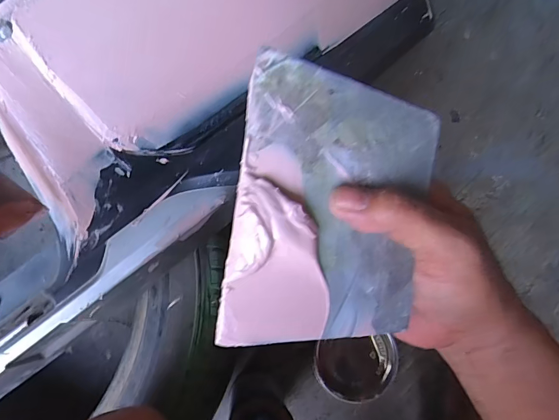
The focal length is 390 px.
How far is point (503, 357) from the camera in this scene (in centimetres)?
21.0

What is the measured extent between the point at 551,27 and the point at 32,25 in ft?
4.026

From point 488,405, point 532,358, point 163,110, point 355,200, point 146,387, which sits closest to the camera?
point 355,200

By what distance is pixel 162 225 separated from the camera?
344mm

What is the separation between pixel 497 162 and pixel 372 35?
2.137 feet

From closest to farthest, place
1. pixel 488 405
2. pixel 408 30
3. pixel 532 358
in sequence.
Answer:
pixel 532 358 < pixel 488 405 < pixel 408 30

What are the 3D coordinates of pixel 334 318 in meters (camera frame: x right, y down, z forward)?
(0.028, 0.056, 0.199)

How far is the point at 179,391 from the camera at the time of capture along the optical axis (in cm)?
43.0

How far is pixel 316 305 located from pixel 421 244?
5.9cm

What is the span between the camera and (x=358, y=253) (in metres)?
0.201

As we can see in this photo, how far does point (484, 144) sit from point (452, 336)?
80.6 cm

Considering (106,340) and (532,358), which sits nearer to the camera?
(532,358)

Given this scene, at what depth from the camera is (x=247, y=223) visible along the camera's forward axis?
185 millimetres

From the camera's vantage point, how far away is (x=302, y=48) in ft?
1.161

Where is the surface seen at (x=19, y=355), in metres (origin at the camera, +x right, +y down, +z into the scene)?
(-0.218, 0.122, 0.326)

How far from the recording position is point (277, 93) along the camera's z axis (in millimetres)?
190

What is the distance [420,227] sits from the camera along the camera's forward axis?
0.180m

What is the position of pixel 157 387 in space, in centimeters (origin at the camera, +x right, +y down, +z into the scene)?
(-13.7, 19.8, 43.5)

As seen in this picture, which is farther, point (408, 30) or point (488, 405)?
point (408, 30)

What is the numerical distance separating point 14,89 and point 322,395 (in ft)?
2.091

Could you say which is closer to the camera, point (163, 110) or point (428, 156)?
point (428, 156)

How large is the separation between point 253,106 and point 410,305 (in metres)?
0.130

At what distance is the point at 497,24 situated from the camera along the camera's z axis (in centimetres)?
99.0
